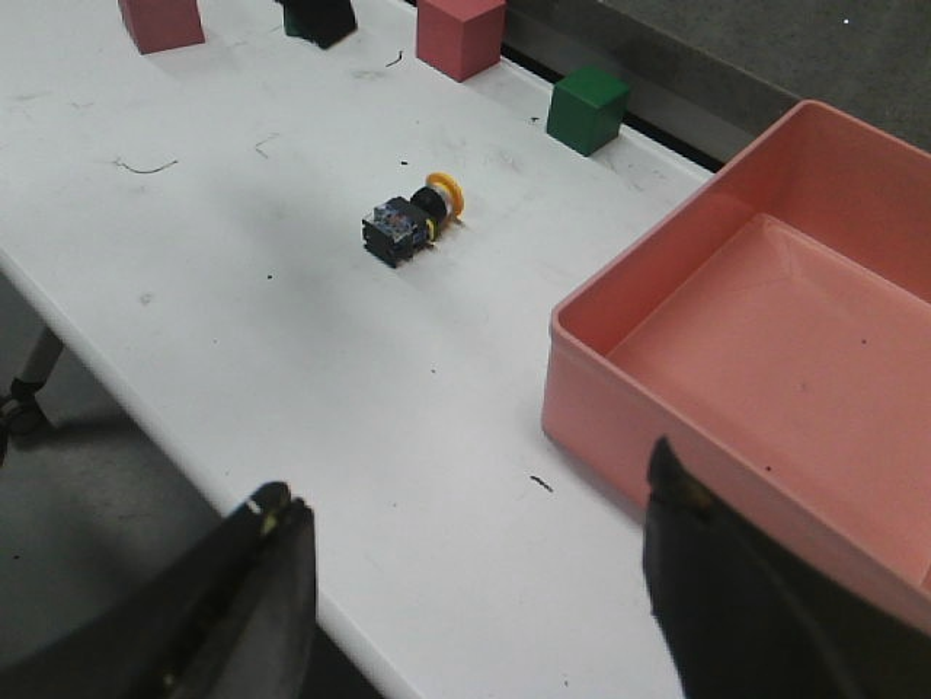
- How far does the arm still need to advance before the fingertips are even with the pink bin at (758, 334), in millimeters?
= 376
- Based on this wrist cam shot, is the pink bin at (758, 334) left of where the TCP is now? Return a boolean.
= false
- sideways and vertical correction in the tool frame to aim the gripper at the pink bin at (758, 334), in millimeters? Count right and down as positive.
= 203, 107
